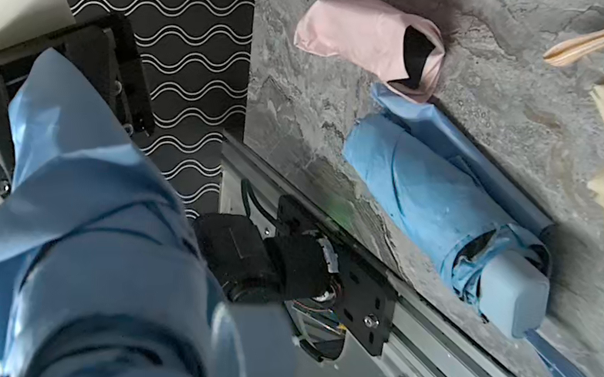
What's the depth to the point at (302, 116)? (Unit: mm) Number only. 653
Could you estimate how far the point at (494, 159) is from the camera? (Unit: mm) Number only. 438
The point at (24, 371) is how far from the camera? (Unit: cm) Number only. 8.2
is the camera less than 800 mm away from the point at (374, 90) yes
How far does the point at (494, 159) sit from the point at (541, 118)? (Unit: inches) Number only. 1.7
